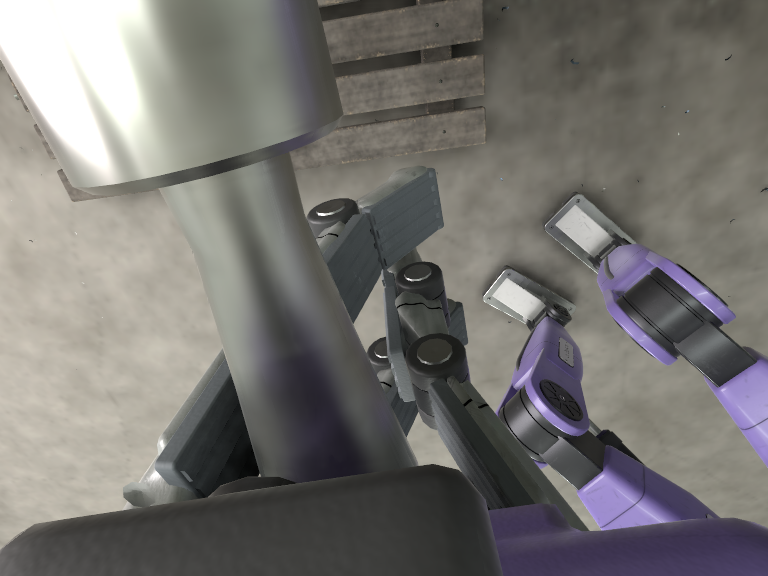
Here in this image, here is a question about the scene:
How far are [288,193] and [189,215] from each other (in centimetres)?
1.1

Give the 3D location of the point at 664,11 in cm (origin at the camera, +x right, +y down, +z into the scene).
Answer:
(48.0, -47.3, 73.1)

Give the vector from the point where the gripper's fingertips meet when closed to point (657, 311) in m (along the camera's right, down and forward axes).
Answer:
(0.298, 0.028, 0.313)

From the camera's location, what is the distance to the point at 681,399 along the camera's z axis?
1163 millimetres

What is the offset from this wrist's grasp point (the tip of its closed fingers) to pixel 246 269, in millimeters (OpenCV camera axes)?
(-16, 1, -106)

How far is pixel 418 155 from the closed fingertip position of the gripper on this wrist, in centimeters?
74.6

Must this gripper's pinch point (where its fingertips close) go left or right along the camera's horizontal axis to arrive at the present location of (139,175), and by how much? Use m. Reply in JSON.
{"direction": "left", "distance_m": 0.021}

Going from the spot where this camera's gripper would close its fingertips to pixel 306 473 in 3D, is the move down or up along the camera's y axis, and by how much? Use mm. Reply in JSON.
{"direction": "down", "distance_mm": 29}

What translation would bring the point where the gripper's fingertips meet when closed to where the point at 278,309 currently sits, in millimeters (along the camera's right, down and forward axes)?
(-13, 5, -103)

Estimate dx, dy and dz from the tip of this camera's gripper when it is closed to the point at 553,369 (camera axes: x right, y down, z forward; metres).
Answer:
(0.252, 0.124, 0.483)

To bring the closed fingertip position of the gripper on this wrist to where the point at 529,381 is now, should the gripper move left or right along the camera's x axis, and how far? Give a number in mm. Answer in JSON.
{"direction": "right", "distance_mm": 194}

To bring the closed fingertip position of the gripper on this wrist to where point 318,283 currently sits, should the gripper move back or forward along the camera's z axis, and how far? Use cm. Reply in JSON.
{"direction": "back", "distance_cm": 10.0}

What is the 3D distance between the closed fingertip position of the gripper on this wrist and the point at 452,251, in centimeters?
81.5

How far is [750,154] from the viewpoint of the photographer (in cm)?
84.6

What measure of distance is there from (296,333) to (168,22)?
0.03m

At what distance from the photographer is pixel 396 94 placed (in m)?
0.73

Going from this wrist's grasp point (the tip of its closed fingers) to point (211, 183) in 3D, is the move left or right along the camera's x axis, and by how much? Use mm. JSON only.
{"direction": "left", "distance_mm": 18}

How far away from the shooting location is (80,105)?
33 millimetres

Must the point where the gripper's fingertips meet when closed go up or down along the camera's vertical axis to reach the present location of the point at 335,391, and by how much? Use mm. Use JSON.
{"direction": "down", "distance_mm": 17}
